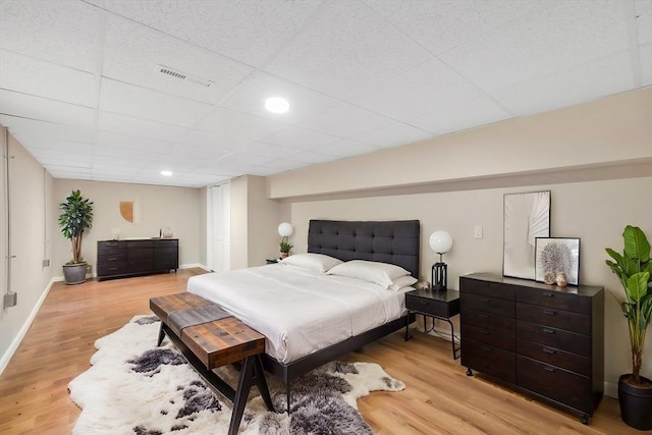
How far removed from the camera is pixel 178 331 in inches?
90.6

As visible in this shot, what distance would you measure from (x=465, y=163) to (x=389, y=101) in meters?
1.18

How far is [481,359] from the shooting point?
8.16ft

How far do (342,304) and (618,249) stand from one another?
221 centimetres

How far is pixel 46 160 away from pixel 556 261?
644cm

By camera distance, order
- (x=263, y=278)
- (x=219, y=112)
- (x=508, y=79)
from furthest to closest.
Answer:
(x=263, y=278) → (x=219, y=112) → (x=508, y=79)

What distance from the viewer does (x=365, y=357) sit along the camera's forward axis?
9.53 feet

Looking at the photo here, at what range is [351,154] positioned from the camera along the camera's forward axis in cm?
385

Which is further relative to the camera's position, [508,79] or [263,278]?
[263,278]

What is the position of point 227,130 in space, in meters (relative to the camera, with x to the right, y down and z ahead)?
(-0.96, -0.84, 2.83)

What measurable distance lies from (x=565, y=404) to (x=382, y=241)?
227cm

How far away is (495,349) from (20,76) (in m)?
3.82

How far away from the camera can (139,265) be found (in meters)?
6.76

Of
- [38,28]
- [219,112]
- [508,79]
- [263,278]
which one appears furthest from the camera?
[263,278]

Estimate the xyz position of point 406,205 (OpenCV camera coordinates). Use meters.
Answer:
(1.04, -0.16, 3.72)

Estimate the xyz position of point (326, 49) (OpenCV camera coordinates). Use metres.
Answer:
(0.00, -0.86, 1.48)

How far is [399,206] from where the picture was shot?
149 inches

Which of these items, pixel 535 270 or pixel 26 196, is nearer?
pixel 535 270

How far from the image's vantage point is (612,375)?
88.9 inches

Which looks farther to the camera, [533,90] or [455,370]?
[455,370]

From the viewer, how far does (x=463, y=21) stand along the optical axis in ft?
4.18

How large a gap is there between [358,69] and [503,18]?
723mm

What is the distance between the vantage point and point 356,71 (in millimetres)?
1709
